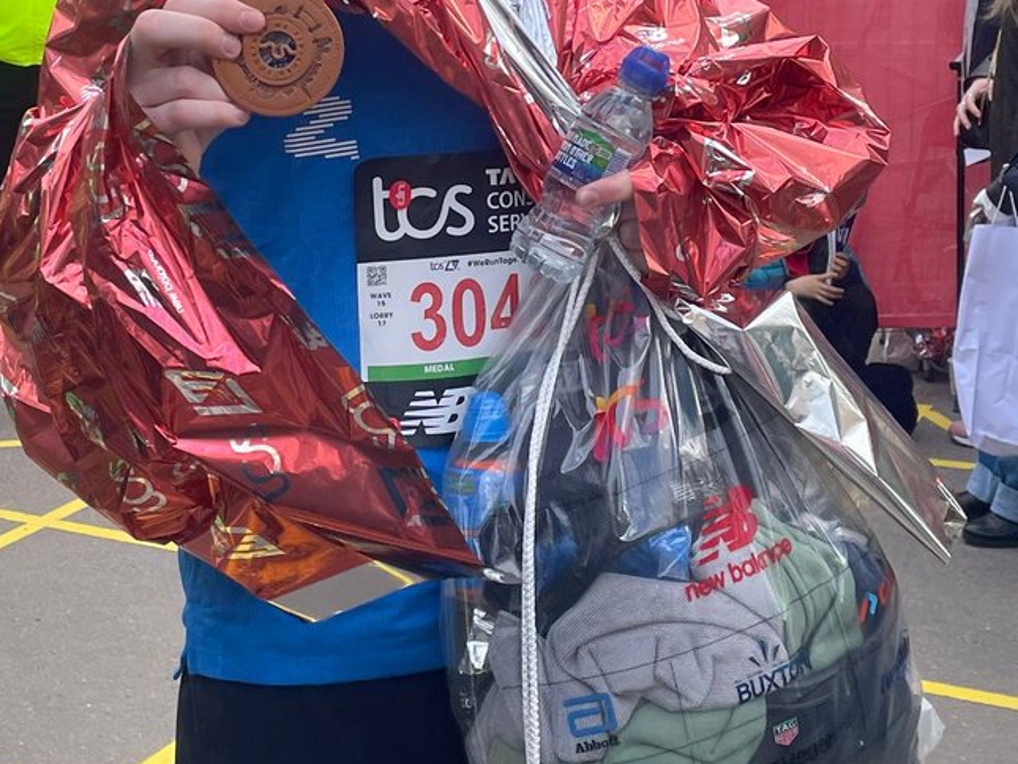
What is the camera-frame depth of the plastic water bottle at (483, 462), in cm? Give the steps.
Opposite edges: (501, 395), (465, 540)
Actual size across the view ~ 12.3 cm
Apparent size = sqrt((501 - 465)**2 + (540 - 395)**2) = 149 px
Focal length ~ 1790 px
Distance from the camera = focal length * actual size / apparent size = 1790 * 12.3 / 149 = 147.8 cm
